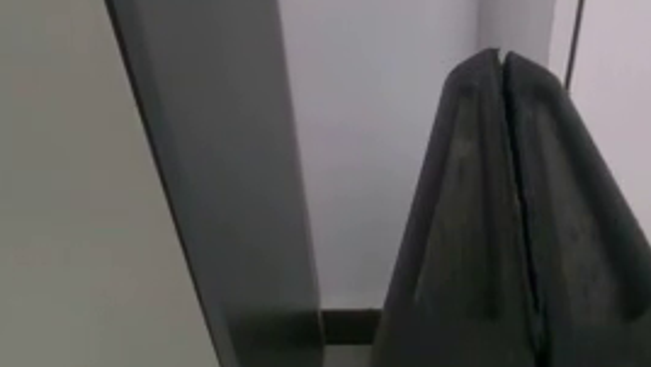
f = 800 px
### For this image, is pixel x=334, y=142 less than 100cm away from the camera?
yep

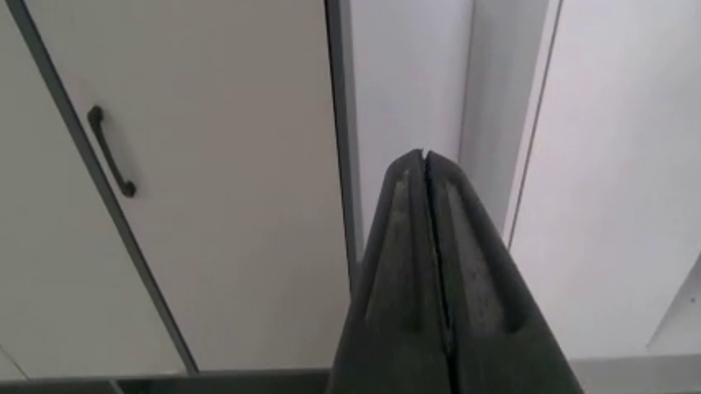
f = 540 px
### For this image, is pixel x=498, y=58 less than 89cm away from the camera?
yep

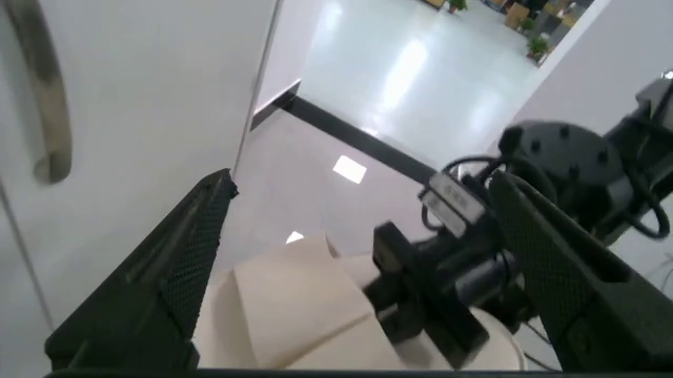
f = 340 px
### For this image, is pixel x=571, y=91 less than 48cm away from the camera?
nope

